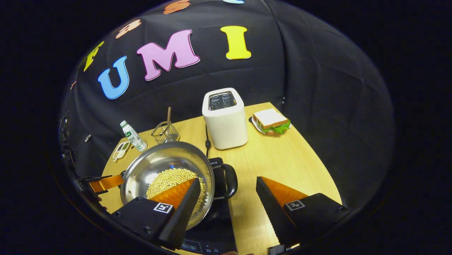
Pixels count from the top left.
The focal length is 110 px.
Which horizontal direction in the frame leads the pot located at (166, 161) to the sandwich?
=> Right.
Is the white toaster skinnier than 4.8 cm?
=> No.
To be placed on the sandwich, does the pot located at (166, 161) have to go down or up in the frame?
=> Up.
